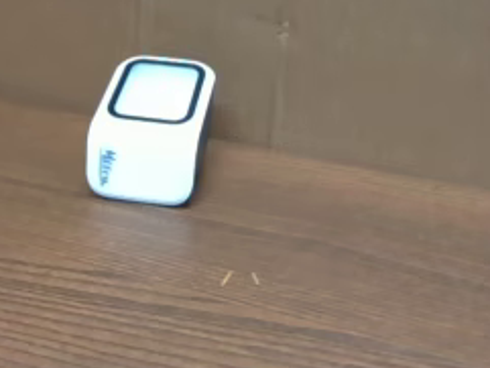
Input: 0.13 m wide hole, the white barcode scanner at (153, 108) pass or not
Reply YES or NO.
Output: YES
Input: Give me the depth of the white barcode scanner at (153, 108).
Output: 54.7 cm
